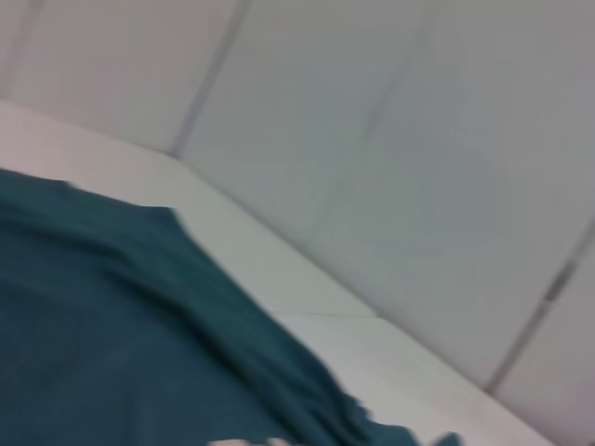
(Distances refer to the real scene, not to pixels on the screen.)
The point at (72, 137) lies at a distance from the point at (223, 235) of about 303 millimeters.
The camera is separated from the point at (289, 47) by 1068 millimeters.
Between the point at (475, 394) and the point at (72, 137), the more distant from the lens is the point at (72, 137).
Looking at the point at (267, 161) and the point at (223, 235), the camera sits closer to the point at (223, 235).
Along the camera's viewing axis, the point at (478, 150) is 850 millimeters out.
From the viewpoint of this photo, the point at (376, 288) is 923 millimeters away.
